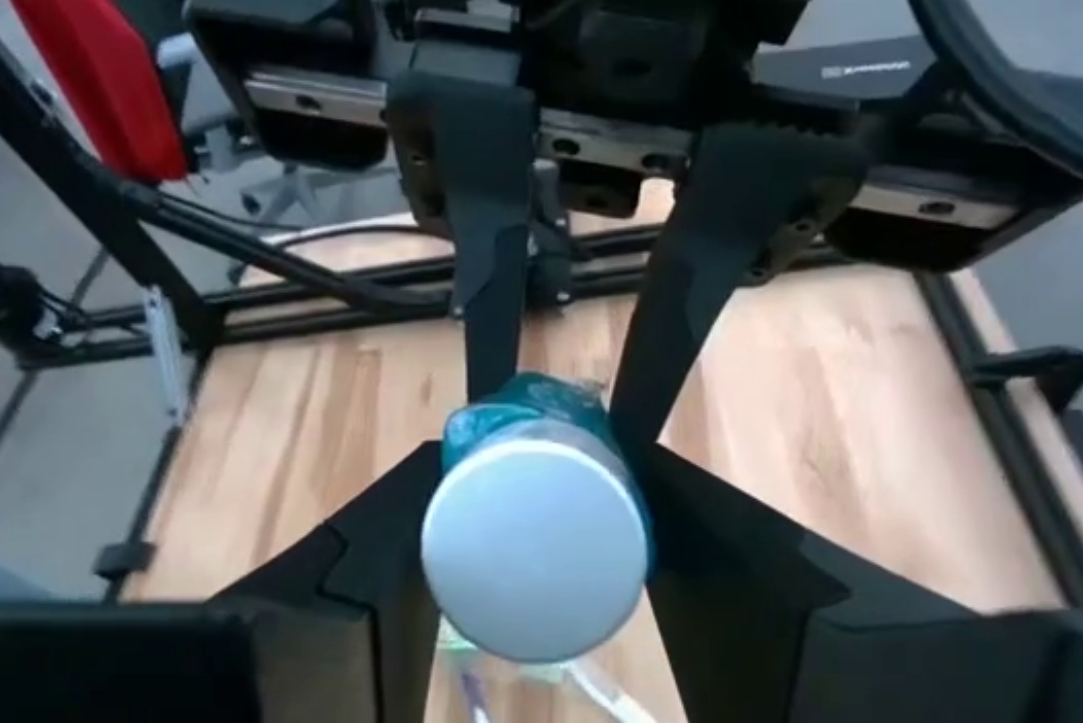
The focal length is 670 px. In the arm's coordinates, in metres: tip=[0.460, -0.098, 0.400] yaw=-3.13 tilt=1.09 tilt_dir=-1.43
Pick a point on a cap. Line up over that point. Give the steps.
Cap: at (538, 548)
Where the gripper would land: (542, 470)
Error right in the image ≈ 0.004 m
Error up in the image ≈ -0.029 m
Image right, in the arm's axes = (cos(yaw), sin(yaw)) = (cos(-3.13), sin(-3.13)) = (-1.000, -0.012)
Image up, in the arm's axes = (-sin(yaw), cos(yaw)) = (0.012, -1.000)
Move = error right × image right + error up × image up = 0.004 × (-1.000, -0.012) + (-0.029) × (0.012, -1.000) = (-0.004, 0.029) m
Goal = tip + move = (0.460, -0.098) + (-0.004, 0.029) = (0.456, -0.069) m
Length of the move = √((-0.004)² + 0.029²) = 0.029 m
Lined up before moving (within 0.02 m)? 0.029 ≥ 0.02, so no
